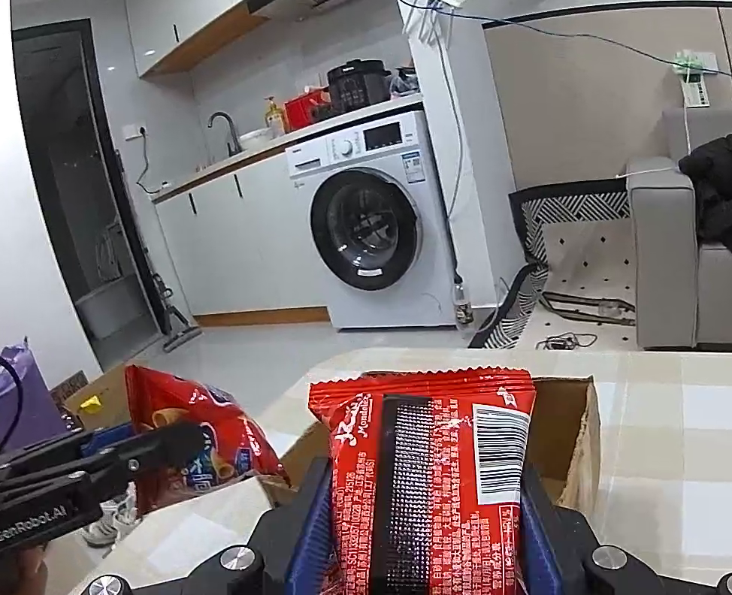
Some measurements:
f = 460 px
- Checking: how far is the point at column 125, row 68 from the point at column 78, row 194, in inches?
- about 40.3 in
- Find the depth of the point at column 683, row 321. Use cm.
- about 121.5 cm
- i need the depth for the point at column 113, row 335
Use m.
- about 3.352 m
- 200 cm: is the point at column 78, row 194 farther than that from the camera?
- yes
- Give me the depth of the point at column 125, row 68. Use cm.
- about 269.8 cm
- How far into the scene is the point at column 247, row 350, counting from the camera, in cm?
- about 260.0 cm
